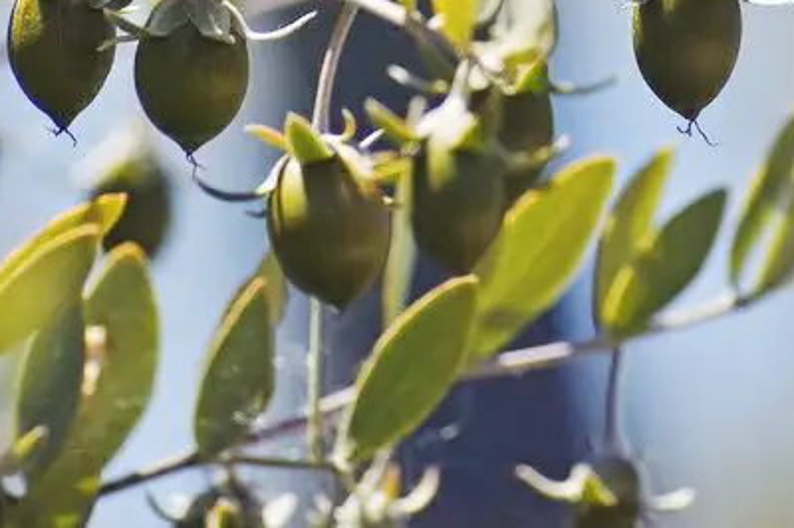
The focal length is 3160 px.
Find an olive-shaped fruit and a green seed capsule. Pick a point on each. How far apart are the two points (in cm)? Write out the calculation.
Olive-shaped fruit: at (60, 40), depth ≈ 32.6 cm
Green seed capsule: at (328, 225), depth ≈ 33.1 cm
Offset in the image plane ≈ 3.4 cm
Depth offset = 33.1 − 32.6 = 0.5 cm
Straight-line distance = √(offset in the image plane² + depth offset²) = √(3.4² + 0.5²) = 3.4 cm
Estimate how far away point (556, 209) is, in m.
0.372
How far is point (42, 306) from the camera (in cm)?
33.4
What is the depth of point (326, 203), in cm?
33.2
